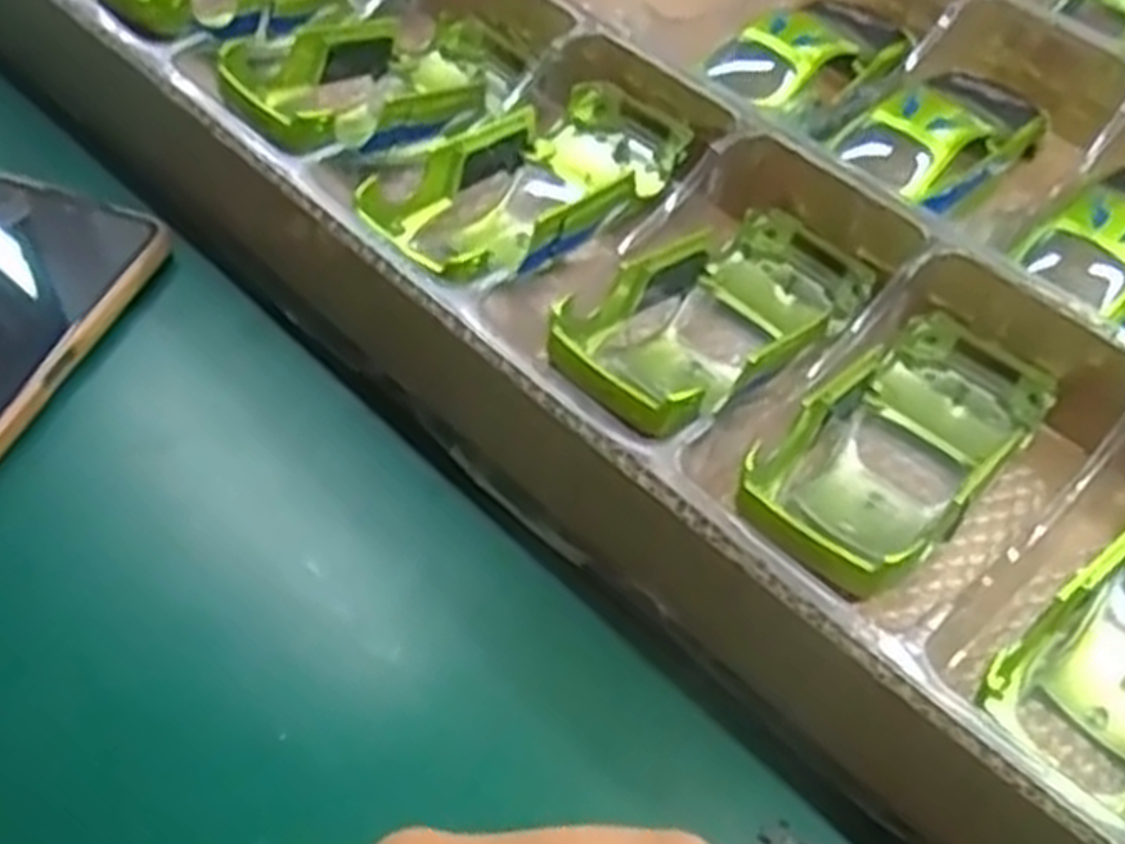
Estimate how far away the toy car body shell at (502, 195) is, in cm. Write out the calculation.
Edges: (391, 242), (683, 125)
Physical size ≈ 11.3 cm
Size in the image = √((683 - 391)² + (242 - 125)²) = 315 px
Focal length ≈ 1250 px
Distance from the camera = focal length × physical size / size in the image = 1250 × 11.3 / 315 = 44.8 cm
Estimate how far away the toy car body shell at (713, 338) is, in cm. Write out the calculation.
Edges: (583, 390), (826, 242)
Physical size ≈ 9.4 cm
Size in the image = √((826 - 583)² + (390 - 242)²) = 285 px
Distance from the camera = focal length × physical size / size in the image = 1250 × 9.4 / 285 = 41.2 cm
